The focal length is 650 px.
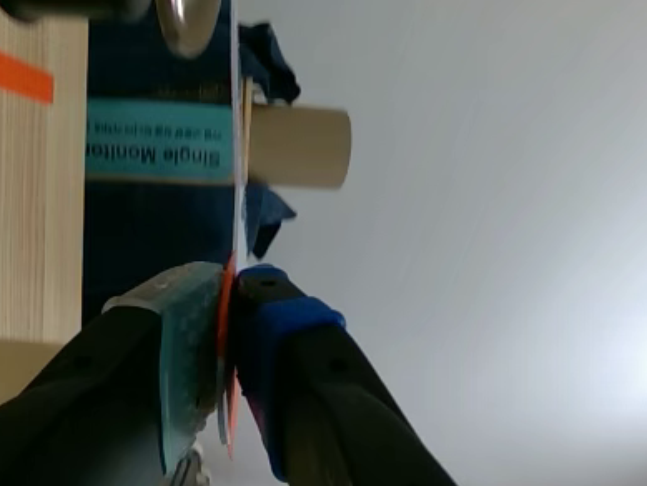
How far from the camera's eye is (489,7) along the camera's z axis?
0.998 m

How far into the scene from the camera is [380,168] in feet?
4.027

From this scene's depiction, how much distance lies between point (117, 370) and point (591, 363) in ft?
5.792

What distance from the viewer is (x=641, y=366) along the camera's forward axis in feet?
5.486

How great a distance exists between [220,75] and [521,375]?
142.2 cm

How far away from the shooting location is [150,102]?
56.1 centimetres

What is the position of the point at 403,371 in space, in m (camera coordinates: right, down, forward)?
(0.216, 0.351, 1.772)

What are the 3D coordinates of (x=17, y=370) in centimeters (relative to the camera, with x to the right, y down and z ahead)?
(-10.0, 4.2, 20.6)

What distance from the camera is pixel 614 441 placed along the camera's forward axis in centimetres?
199.0

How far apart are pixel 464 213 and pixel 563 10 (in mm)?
428

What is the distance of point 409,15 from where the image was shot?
1010 mm

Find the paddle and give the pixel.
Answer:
[238, 208]

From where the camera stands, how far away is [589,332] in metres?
1.573

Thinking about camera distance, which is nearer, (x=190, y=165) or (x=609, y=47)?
(x=190, y=165)

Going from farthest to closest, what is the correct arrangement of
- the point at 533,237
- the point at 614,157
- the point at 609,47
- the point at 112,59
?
the point at 533,237 → the point at 614,157 → the point at 609,47 → the point at 112,59

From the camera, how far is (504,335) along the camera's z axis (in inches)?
63.41

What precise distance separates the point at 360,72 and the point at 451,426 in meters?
1.289

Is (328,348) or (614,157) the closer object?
(328,348)
